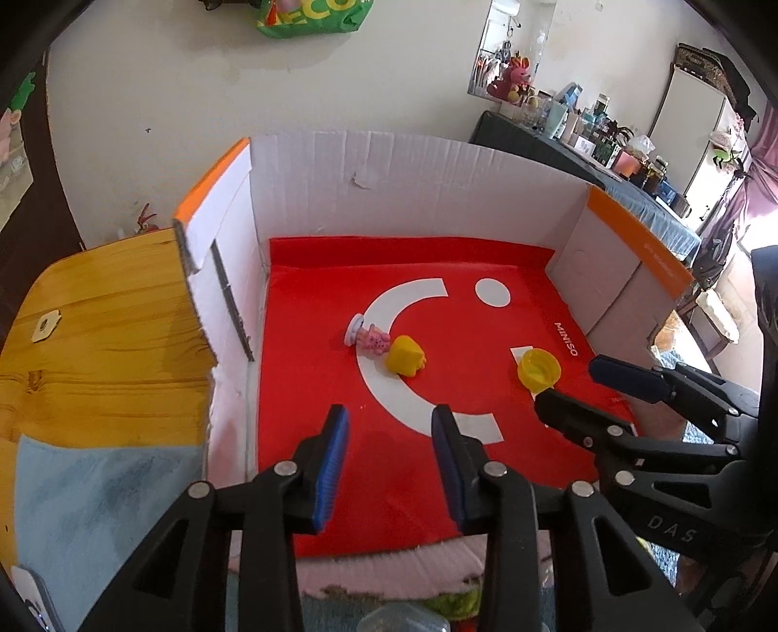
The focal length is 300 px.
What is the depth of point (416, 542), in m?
0.116
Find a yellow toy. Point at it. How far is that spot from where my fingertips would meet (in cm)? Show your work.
Where the fingertips would meet: pixel (389, 415), depth ≈ 13.1 cm
Yellow toy: pixel (406, 361), depth ≈ 17.0 cm
Ahead = object depth − fingertip depth = 17.0 − 13.1 = 3.9 cm
Right of the fingertips ≈ 1.0 cm
Down from the fingertips ≈ -2.1 cm
Total distance = √(ahead² + right² + down²) = √(3.9² + 1.0² + (-2.1)²) = 4.5 cm
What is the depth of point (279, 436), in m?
0.144
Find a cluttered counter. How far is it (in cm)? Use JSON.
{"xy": [608, 146], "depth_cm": 79.7}
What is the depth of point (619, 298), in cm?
19.1
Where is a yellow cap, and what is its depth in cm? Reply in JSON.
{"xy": [538, 372], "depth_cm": 18.5}
